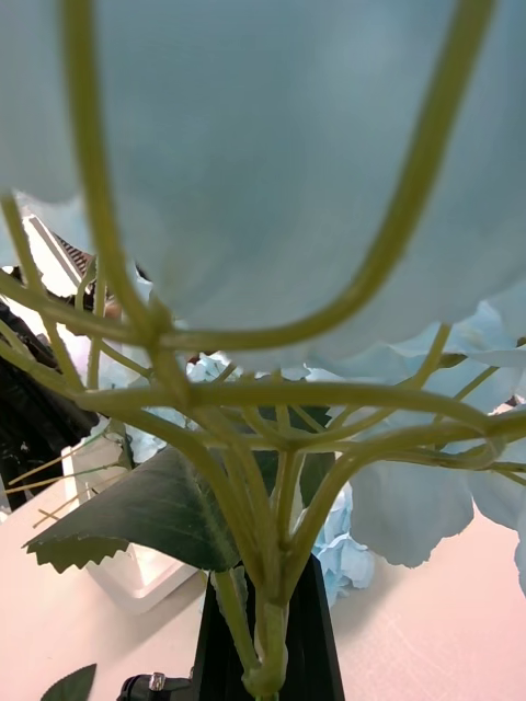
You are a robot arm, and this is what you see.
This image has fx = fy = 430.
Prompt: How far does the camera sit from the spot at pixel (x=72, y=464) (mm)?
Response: approximately 630 millimetres

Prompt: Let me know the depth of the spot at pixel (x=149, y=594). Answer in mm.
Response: approximately 487 millimetres

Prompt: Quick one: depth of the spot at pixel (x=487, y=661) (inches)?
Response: approximately 13.7 inches

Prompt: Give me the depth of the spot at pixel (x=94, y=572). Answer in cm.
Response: approximately 47.2 centimetres

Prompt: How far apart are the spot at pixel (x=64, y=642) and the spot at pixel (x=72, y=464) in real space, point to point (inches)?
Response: approximately 8.7 inches

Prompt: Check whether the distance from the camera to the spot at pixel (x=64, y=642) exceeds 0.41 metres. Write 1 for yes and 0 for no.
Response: 1

